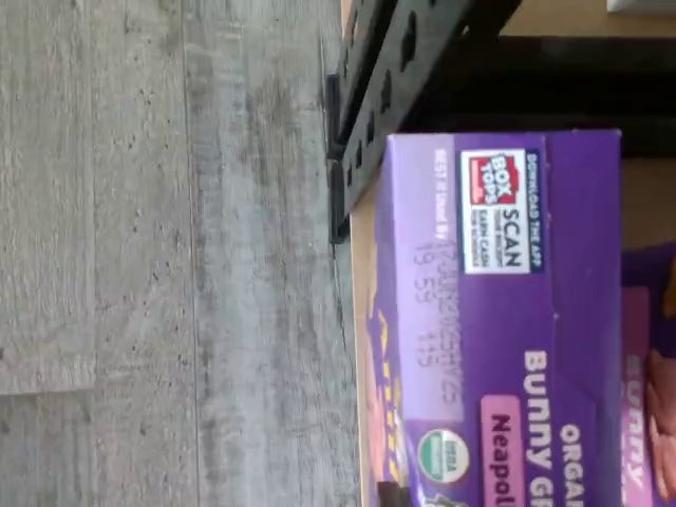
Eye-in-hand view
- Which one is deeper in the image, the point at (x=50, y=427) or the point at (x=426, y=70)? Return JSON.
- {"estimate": "point at (x=50, y=427)"}
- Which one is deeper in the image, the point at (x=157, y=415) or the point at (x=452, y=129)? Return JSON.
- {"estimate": "point at (x=157, y=415)"}
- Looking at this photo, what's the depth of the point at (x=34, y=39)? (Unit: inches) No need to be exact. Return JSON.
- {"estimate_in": 15}
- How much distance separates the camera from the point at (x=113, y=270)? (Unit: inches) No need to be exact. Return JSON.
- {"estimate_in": 15}
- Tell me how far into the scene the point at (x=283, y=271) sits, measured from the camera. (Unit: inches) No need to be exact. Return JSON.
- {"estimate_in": 16}
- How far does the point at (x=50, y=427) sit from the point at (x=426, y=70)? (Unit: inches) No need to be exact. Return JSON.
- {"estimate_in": 13}
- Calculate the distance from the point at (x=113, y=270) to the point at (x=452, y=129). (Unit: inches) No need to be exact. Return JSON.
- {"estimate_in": 9}
